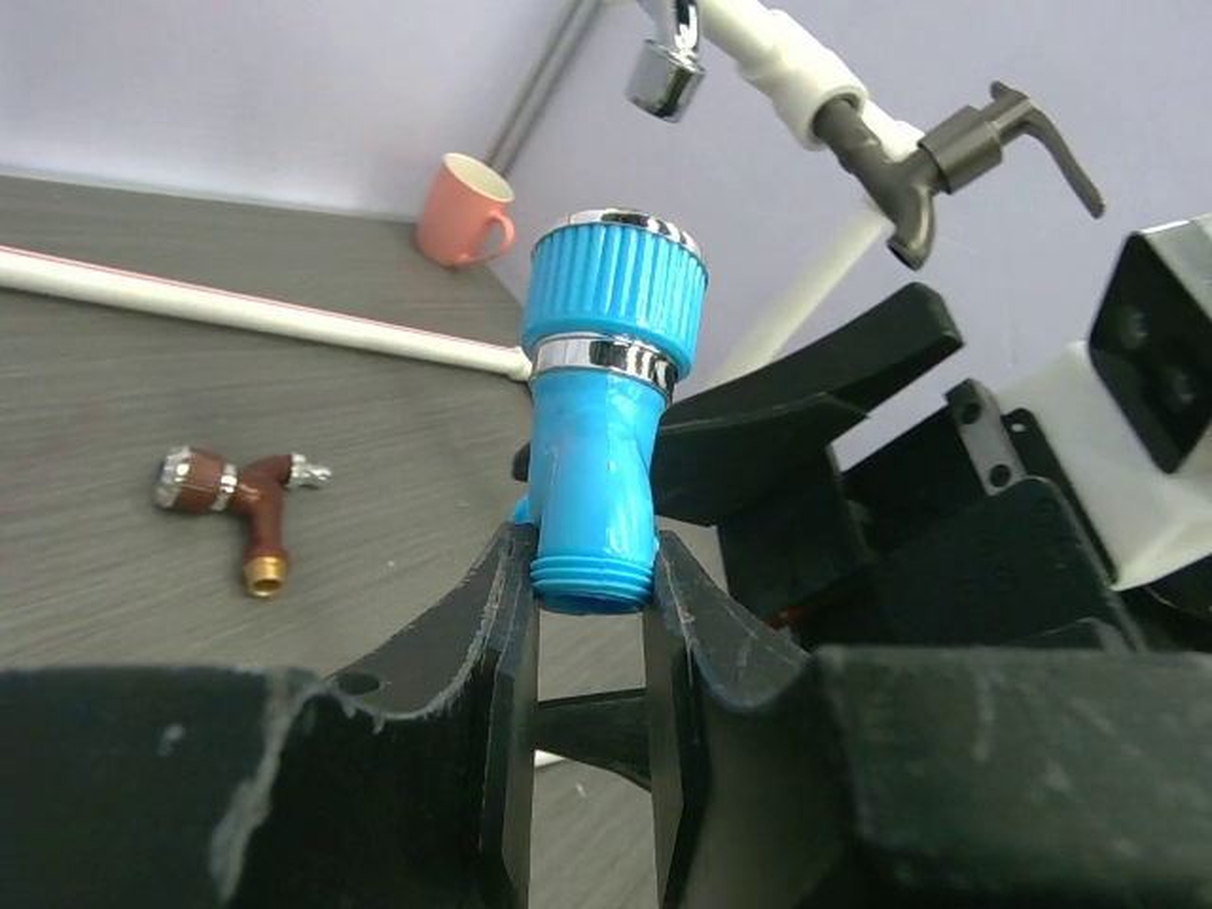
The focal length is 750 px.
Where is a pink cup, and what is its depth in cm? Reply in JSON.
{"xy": [468, 194], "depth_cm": 77.8}
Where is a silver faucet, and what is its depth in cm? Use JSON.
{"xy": [667, 76], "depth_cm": 23.8}
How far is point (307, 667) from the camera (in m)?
0.42
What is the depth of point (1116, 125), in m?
0.58
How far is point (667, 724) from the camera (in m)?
0.10
